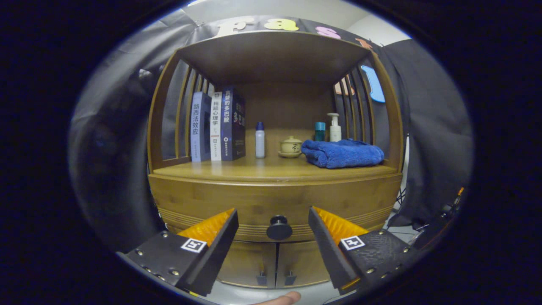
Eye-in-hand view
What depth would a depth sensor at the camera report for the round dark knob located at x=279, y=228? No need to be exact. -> 7 inches
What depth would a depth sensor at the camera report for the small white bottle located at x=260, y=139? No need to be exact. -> 18 inches
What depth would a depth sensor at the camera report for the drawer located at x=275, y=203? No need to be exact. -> 8 inches
